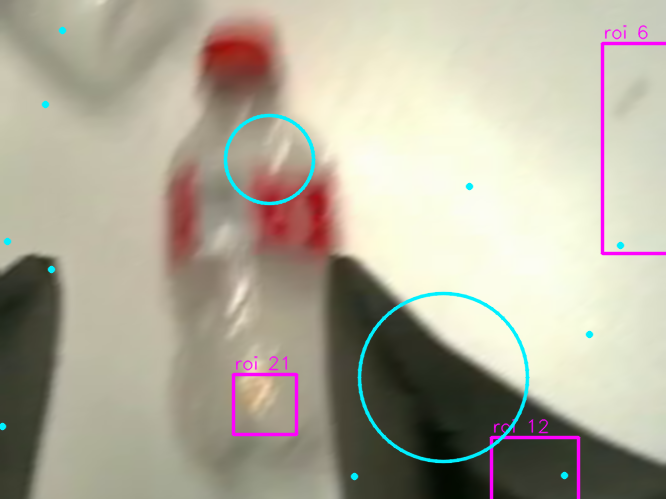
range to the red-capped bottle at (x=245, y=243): 32.5 centimetres
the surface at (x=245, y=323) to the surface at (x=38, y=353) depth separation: 19.3 centimetres
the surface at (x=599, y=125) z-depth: 38.1 centimetres
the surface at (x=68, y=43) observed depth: 36.4 centimetres
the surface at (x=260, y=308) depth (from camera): 32.6 centimetres
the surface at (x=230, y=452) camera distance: 37.4 centimetres
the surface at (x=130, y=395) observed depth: 37.9 centimetres
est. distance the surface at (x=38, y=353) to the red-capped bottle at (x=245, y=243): 19.1 centimetres
